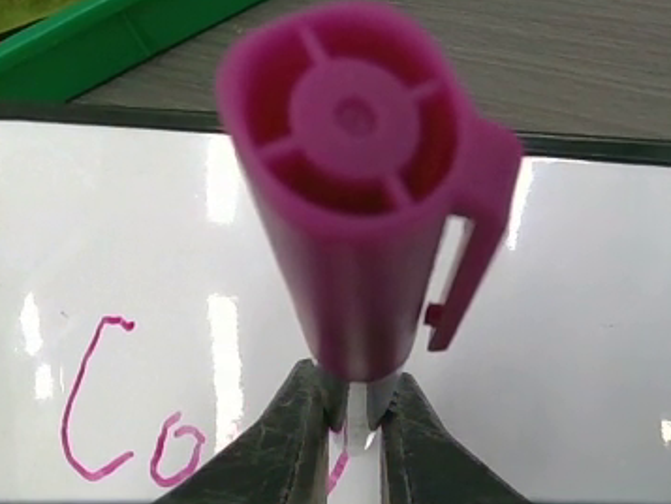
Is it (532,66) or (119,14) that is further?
(119,14)

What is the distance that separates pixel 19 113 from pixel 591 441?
0.19 m

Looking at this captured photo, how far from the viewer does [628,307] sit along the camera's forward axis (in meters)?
0.17

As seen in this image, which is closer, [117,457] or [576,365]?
[576,365]

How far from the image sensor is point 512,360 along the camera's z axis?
176 mm

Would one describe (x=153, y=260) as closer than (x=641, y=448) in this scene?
No

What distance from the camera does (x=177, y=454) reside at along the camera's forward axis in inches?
8.38

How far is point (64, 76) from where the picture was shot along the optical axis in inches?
18.47

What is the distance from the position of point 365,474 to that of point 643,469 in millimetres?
71

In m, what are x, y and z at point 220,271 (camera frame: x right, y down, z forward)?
(-0.031, 0.006, 0.205)

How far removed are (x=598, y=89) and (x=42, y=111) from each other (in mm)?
290

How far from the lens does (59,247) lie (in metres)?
0.22

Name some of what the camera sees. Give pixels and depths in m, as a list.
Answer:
- magenta cap (363, 168): 0.049 m

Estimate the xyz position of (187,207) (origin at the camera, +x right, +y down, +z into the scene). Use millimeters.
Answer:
(-41, -12, 208)

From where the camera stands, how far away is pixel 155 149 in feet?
0.69

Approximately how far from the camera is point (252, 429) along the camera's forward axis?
0.348 feet

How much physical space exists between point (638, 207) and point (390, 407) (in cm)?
8.5

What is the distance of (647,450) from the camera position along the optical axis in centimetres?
16.5
